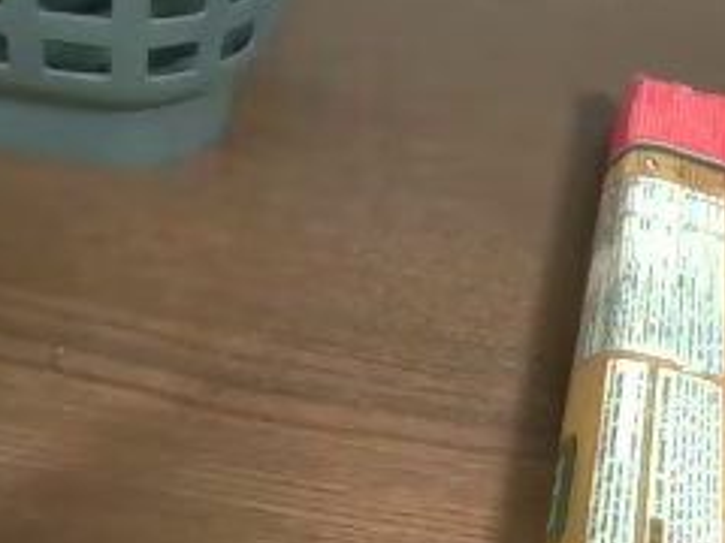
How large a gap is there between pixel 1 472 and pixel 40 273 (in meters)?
0.07

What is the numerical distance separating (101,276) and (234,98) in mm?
104

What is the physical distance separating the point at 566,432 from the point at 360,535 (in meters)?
0.06

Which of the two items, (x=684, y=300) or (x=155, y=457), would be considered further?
(x=684, y=300)

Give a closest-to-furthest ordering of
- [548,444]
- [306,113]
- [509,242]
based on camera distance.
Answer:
[548,444] < [509,242] < [306,113]

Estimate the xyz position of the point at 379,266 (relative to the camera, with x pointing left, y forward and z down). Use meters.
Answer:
(-0.005, 0.327, -0.002)

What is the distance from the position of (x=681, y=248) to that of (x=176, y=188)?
0.17m

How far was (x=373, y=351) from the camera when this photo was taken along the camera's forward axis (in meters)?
0.30

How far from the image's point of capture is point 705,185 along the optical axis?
0.33 meters

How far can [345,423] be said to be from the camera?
28.4 centimetres

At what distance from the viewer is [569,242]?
35.1 cm

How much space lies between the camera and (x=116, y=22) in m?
0.28

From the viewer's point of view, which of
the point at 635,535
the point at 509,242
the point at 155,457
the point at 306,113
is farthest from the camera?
the point at 306,113

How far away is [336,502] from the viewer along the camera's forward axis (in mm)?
266

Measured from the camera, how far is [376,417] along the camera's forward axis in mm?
286

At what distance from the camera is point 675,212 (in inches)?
12.63

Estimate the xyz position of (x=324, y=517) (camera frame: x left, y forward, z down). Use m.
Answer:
(0.010, 0.263, 0.064)

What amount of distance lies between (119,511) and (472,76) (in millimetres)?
240

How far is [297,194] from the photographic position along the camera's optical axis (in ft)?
1.13

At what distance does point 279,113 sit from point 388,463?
155mm

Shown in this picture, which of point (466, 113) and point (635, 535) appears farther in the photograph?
point (466, 113)

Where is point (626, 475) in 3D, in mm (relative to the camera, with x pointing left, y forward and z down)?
(-66, 250, 50)

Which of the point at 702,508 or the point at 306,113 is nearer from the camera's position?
the point at 702,508
